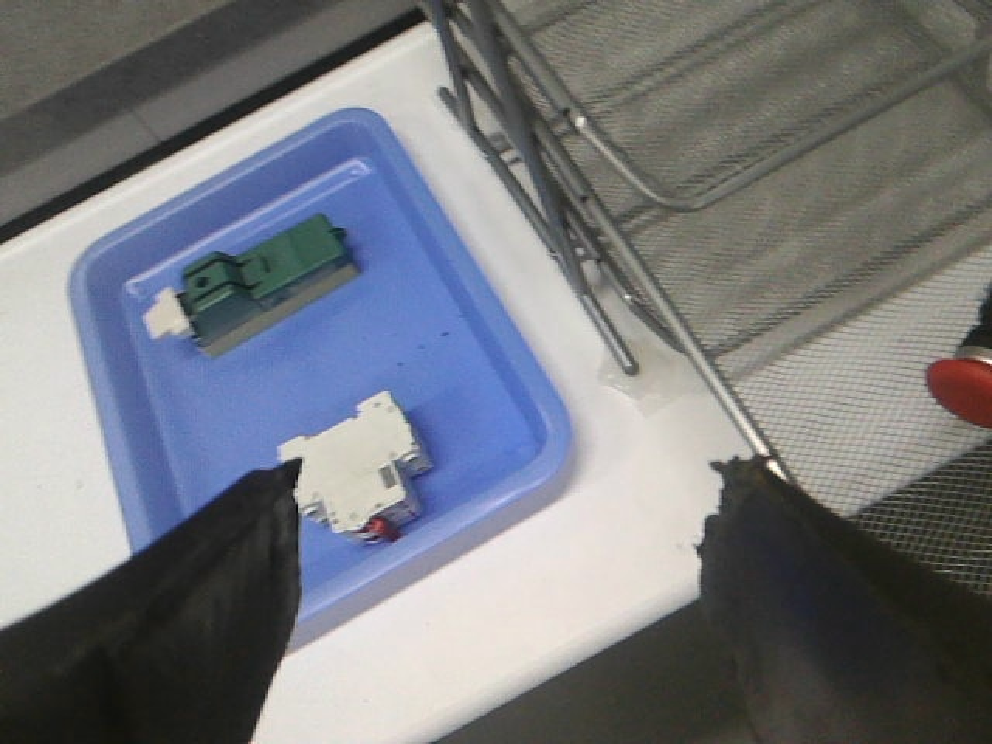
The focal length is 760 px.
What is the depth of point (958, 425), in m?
0.403
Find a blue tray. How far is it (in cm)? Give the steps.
Location: (419, 329)
Edge pixels: (118, 490), (483, 279)
Size in pixels = √((483 − 118)² + (490 − 279)²) = 422 px
Actual size ≈ 25.4 cm
Depth = focal length × actual size / size in pixels = 760 × 25.4 / 422 = 45.7 cm
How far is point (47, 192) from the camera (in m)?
0.607
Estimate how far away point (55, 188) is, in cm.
60.6
